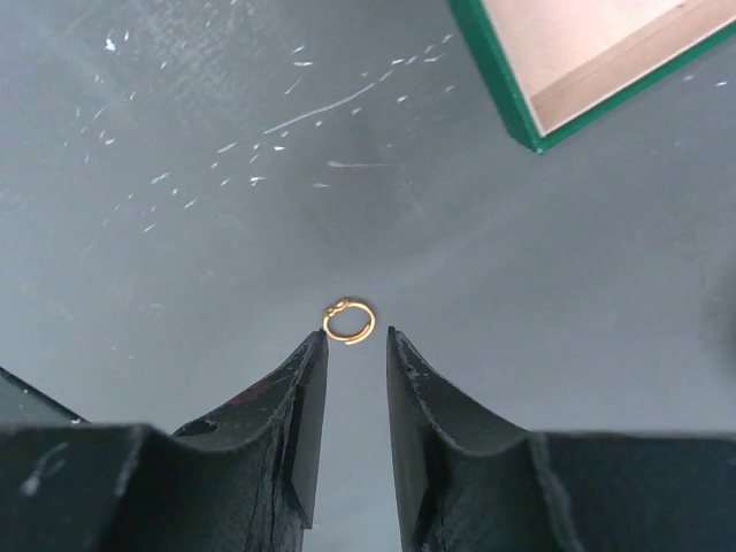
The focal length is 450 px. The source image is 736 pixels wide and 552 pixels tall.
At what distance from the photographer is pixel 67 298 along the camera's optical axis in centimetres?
17.6

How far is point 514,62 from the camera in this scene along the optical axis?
0.142m

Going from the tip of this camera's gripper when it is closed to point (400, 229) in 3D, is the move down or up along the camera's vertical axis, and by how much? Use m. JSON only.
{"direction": "up", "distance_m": 0.040}

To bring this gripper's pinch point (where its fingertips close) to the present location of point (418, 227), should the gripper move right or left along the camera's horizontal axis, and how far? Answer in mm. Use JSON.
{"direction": "right", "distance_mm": 23}

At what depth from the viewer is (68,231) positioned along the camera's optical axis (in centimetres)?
16.2

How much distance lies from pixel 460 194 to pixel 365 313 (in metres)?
0.063

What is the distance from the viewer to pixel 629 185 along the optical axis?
172 millimetres

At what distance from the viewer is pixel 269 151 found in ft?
0.506

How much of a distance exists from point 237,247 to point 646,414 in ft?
0.753

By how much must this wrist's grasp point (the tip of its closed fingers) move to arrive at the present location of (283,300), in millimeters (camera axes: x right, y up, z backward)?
(-31, 12, -36)

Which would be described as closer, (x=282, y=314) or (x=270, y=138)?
(x=270, y=138)

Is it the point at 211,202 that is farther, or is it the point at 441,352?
the point at 441,352

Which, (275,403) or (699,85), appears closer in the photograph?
(275,403)

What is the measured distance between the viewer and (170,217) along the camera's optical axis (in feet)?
0.535

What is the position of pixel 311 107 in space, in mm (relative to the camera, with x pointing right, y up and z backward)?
(-19, 57, -148)

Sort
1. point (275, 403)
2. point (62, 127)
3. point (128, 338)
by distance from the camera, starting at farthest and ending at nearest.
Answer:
point (128, 338) > point (62, 127) > point (275, 403)

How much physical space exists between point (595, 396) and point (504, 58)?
18.1cm

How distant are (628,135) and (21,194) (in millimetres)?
216

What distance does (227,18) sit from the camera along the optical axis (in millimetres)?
133

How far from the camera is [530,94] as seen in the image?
0.484ft

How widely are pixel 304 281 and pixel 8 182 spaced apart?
10.7 cm

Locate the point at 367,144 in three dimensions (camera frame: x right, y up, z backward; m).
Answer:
(0.000, 0.047, -0.156)

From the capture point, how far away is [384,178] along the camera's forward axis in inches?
6.40

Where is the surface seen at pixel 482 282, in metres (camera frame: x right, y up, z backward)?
(0.048, -0.001, -0.189)

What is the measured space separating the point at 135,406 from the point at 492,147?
0.192m

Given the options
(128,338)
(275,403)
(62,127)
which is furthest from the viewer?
(128,338)

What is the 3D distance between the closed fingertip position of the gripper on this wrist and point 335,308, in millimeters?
42
